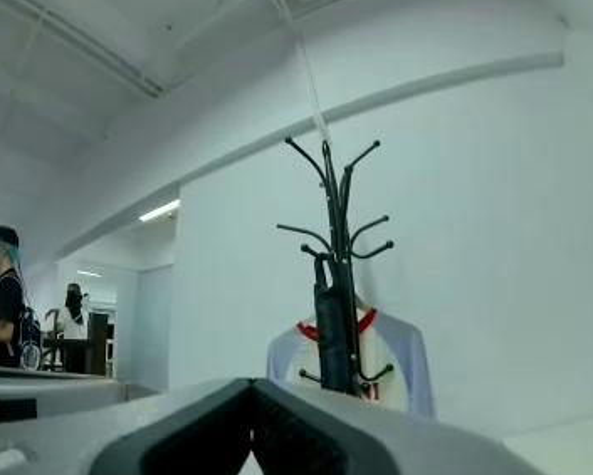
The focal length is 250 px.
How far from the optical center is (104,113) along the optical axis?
8.500 feet

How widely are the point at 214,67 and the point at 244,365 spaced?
2358 millimetres

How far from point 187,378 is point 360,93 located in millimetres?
1748

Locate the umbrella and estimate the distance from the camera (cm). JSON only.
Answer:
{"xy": [336, 323], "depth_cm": 60.3}

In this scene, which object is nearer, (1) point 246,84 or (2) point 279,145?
(2) point 279,145

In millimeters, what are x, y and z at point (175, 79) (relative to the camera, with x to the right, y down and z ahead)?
(-1203, -1677, 2221)

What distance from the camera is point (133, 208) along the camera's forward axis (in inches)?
79.07

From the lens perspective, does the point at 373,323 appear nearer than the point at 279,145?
Yes

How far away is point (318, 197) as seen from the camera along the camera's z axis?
118.5 cm

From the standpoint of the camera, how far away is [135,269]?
4.595 meters

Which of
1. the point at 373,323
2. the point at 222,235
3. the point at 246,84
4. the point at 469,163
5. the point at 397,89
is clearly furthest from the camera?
the point at 246,84

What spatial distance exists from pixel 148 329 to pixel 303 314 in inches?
171.86

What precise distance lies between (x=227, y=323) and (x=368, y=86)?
1.382m

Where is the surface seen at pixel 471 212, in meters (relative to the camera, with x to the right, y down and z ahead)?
(0.651, -0.096, 0.876)

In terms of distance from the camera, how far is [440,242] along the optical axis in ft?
2.940

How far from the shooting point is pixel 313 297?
40.91 inches

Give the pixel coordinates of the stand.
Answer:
[336, 198]

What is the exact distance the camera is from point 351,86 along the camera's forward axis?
48.53 inches

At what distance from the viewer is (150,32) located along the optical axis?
5.790ft
